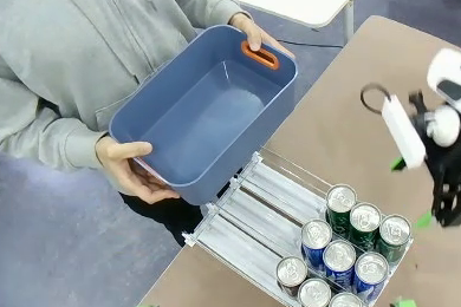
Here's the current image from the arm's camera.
As the camera sees it, how much left or right, up or down, and forward or back does the dispenser at pixel <252, 206> need to travel to get to the bin at pixel <200, 118>? Measure in inches. Use signs: + is right and up and forward.
-3.4, 6.4, -4.7
Is the bin at pixel <200, 118> narrow enough to fit between gripper fingers opened all the way to 20 in?
yep
